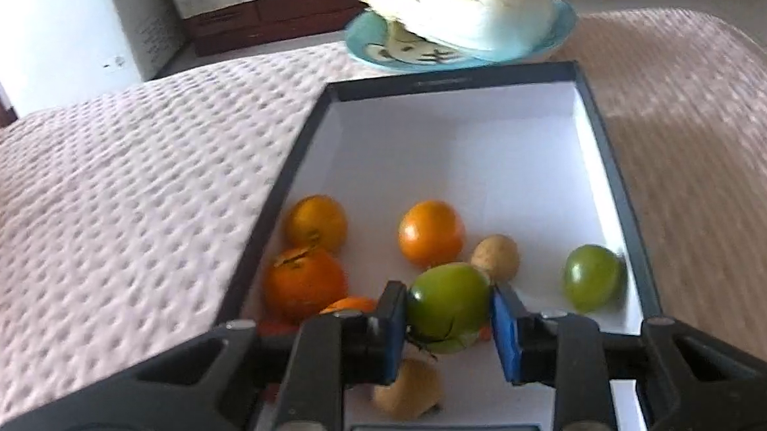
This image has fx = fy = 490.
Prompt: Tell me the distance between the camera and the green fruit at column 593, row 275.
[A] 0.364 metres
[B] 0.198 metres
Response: [B]

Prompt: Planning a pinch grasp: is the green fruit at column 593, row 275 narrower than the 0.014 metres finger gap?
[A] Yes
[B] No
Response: [B]

